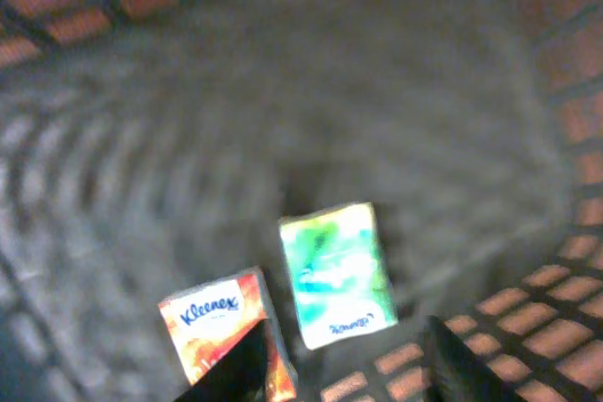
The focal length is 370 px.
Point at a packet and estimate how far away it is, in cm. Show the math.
Pixel: (342, 289)
Endpoints: (324, 212), (351, 336)
Apparent span = √((351 - 324)² + (336 - 212)²) = 127 px
Actual span ≈ 7.6 cm
Depth = focal length · actual span / apparent span = 370 · 7.6 / 127 = 22.1 cm
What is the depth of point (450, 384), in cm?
7.5
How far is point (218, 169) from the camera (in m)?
0.217
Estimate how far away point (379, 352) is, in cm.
22.5
